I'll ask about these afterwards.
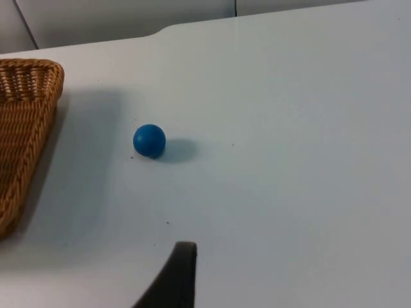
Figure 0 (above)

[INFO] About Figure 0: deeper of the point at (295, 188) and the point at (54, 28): The point at (54, 28).
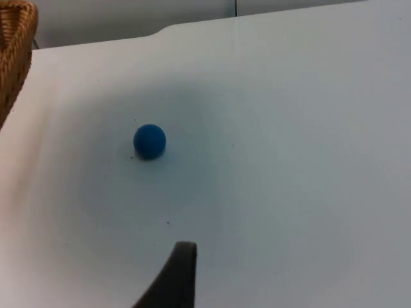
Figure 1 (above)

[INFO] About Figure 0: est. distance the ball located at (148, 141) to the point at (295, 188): 179 millimeters.
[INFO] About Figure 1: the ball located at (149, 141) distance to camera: 471 millimeters.
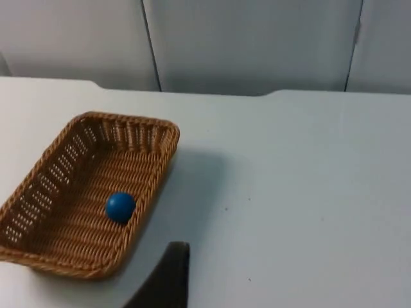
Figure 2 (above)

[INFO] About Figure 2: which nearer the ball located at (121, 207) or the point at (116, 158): The ball located at (121, 207).
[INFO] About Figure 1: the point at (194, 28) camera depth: 690 millimeters.
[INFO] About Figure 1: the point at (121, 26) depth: 763 millimeters.
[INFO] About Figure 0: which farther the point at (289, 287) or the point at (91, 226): The point at (91, 226).
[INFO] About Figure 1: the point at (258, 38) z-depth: 649 millimeters.
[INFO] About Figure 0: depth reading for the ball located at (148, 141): 464 millimeters.
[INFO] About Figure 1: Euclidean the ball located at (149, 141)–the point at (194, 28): 309 millimeters.
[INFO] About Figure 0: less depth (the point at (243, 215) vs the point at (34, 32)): The point at (243, 215).
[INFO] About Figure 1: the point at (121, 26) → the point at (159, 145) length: 393 millimeters.
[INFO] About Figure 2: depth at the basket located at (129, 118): 628 millimeters.
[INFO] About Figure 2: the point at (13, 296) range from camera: 496 millimeters.
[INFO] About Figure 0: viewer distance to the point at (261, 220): 410 millimeters.
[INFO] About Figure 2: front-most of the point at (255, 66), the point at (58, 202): The point at (58, 202).
